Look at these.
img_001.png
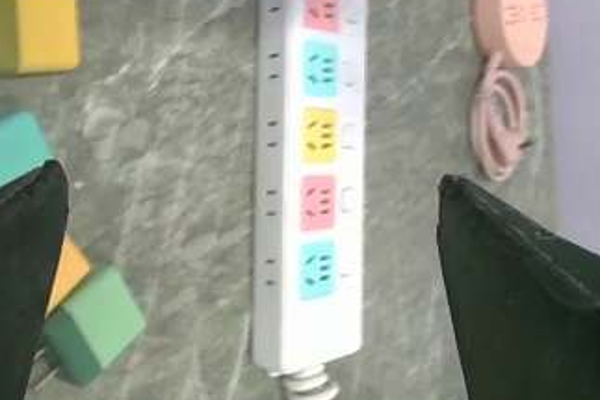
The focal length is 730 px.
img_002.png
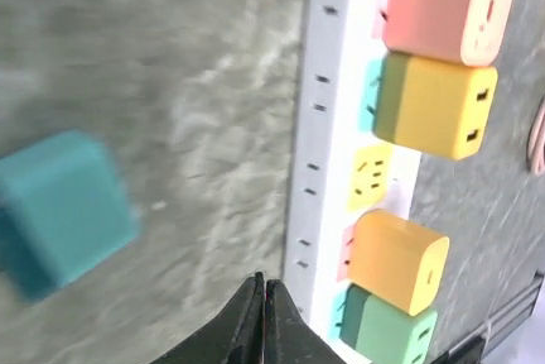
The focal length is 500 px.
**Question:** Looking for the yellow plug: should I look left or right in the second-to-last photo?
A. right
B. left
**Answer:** B. left

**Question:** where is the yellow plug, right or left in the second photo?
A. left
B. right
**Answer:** B. right

